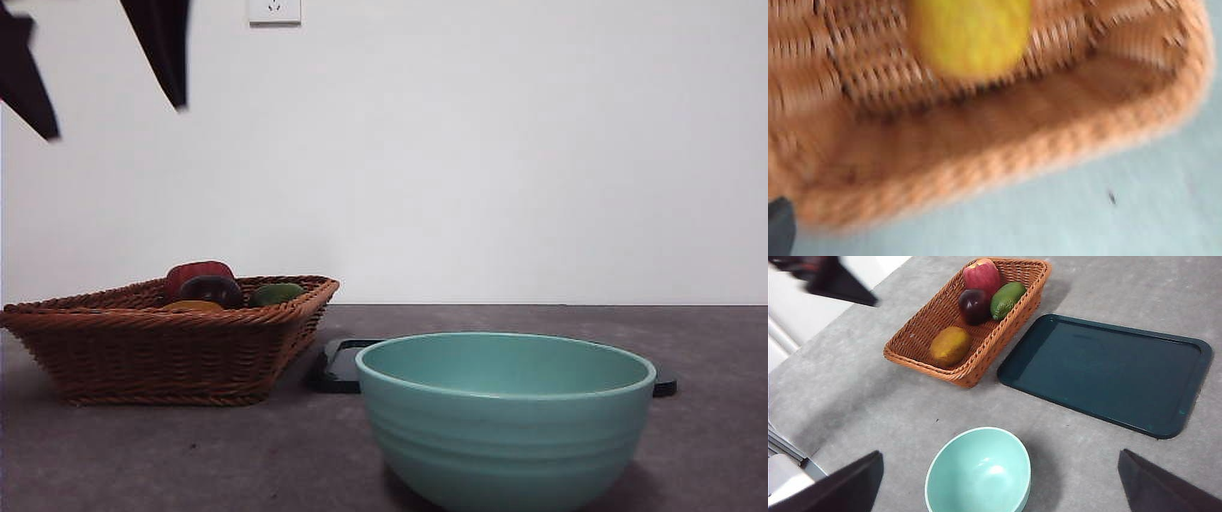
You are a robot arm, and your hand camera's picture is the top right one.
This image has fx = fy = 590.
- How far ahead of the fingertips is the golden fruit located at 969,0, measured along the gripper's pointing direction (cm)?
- around 13.6 cm
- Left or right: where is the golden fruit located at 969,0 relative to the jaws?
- left
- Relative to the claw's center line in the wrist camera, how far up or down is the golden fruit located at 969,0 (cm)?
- up: 1.2 cm
